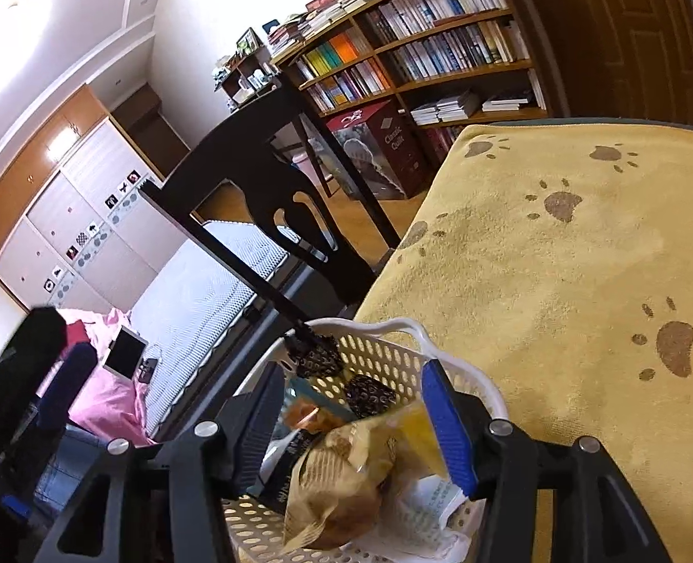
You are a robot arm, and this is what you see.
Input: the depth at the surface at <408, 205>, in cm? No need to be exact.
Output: Estimated at 175 cm.
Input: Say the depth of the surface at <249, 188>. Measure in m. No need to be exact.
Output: 0.61 m from the camera.
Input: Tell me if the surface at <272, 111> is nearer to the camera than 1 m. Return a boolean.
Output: True
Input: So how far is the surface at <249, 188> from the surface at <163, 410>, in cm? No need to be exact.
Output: The distance is about 98 cm.
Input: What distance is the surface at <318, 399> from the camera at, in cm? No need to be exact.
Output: About 20 cm from the camera.
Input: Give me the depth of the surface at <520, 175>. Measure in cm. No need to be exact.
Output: It's 29 cm away.
